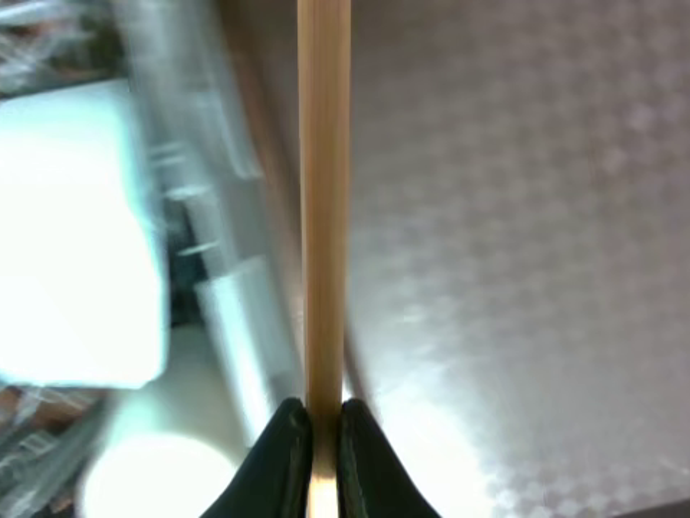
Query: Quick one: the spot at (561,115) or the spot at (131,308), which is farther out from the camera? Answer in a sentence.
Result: Of the spot at (131,308) and the spot at (561,115), the one farther from the camera is the spot at (561,115).
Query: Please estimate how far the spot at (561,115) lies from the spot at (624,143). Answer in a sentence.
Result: The spot at (561,115) and the spot at (624,143) sit about 4cm from each other.
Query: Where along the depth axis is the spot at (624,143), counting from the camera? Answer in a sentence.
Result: The range from the camera to the spot at (624,143) is 26cm.
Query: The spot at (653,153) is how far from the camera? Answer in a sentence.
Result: The range from the camera to the spot at (653,153) is 26cm.
